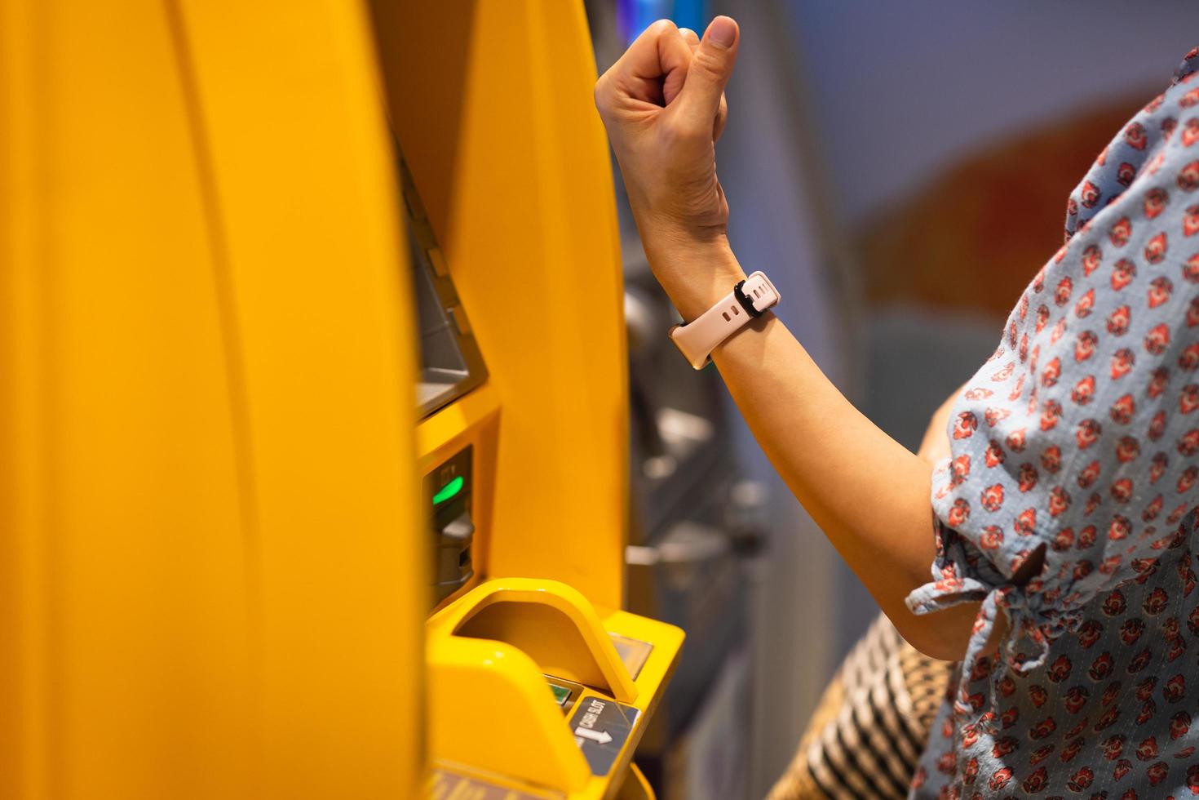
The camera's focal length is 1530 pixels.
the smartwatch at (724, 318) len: 62 mm
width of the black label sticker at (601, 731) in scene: 41 mm
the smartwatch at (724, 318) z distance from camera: 828 mm
